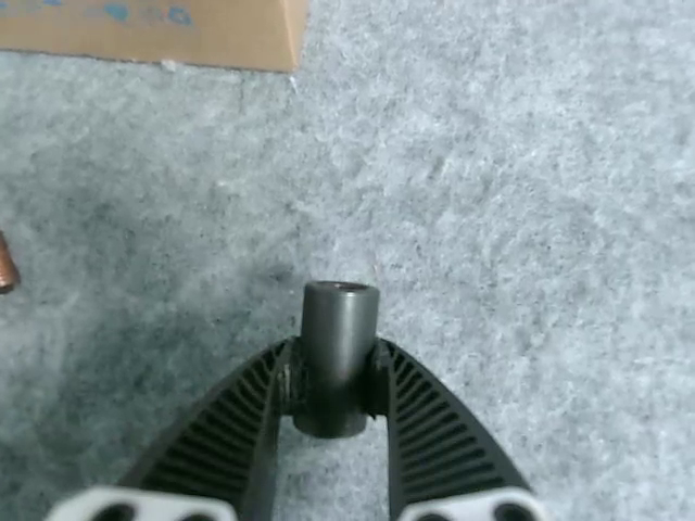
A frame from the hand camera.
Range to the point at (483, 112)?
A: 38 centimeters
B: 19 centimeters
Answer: B: 19 centimeters
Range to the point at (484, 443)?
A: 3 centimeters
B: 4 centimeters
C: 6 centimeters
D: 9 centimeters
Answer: D: 9 centimeters
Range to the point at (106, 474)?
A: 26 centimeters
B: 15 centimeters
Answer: B: 15 centimeters
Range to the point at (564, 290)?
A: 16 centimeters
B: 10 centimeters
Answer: A: 16 centimeters
